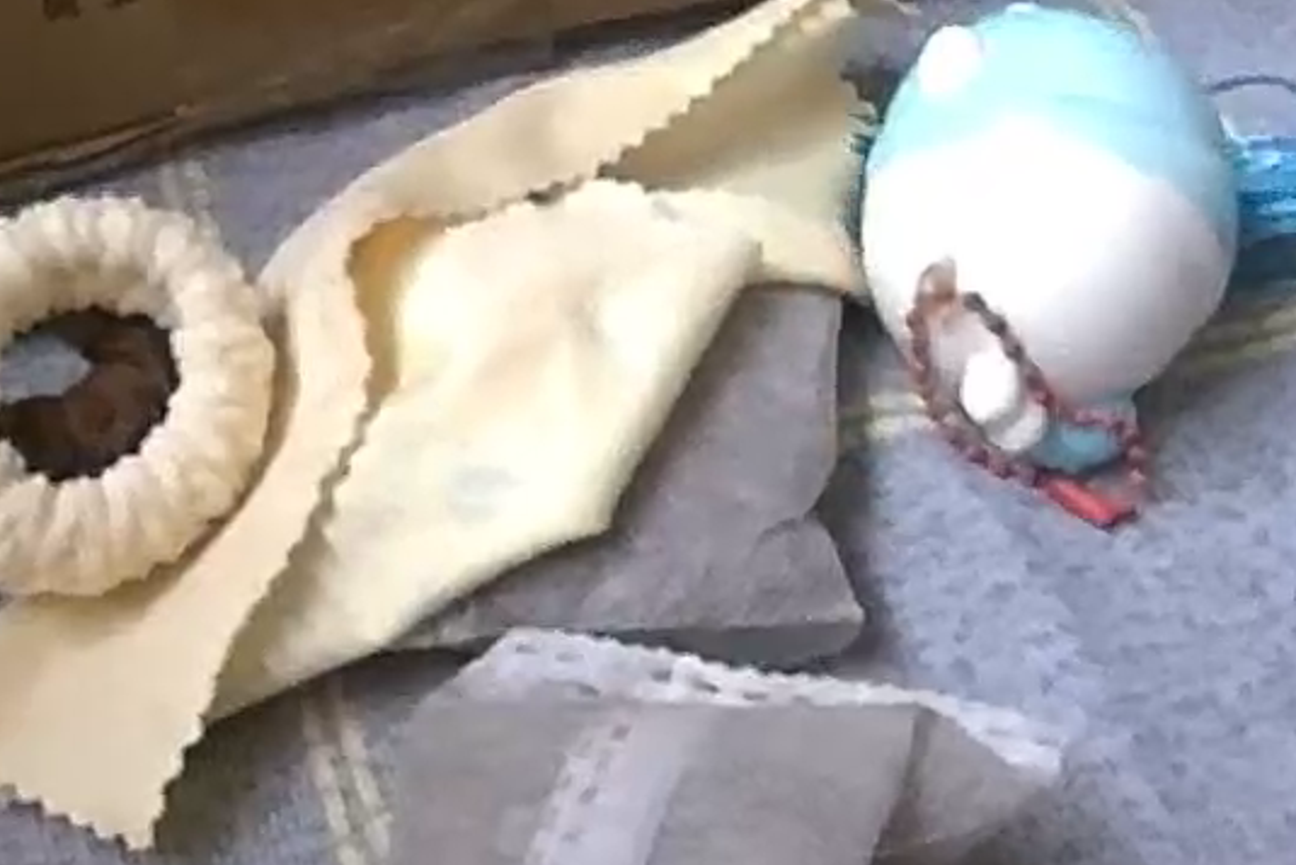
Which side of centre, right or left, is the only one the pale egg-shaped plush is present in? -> right
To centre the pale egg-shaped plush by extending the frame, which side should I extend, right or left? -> right
